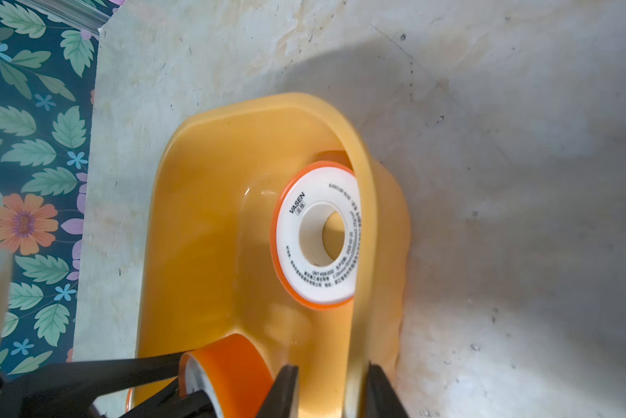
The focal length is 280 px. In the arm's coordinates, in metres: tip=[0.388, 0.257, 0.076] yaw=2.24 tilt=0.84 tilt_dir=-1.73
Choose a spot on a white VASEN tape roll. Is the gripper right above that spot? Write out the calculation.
White VASEN tape roll: at (322, 193)
Spot straight below the gripper: (390, 340)
Error right in the picture ≈ -0.019 m
Error up in the picture ≈ 0.069 m
Picture right, in the arm's axes = (cos(yaw), sin(yaw)) = (cos(2.24), sin(2.24)) = (-0.620, 0.784)
Picture up, in the arm's axes = (-sin(yaw), cos(yaw)) = (-0.784, -0.620)
Move = error right × picture right + error up × picture up = -0.019 × (-0.620, 0.784) + 0.069 × (-0.784, -0.620) = (-0.042, -0.058) m
Goal = tip + move = (0.388, 0.257) + (-0.042, -0.058) = (0.346, 0.199) m
Length of the move = √((-0.042)² + (-0.058)²) = 0.072 m
Lined up (within 0.02 m)? 0.072 ≥ 0.02, so no
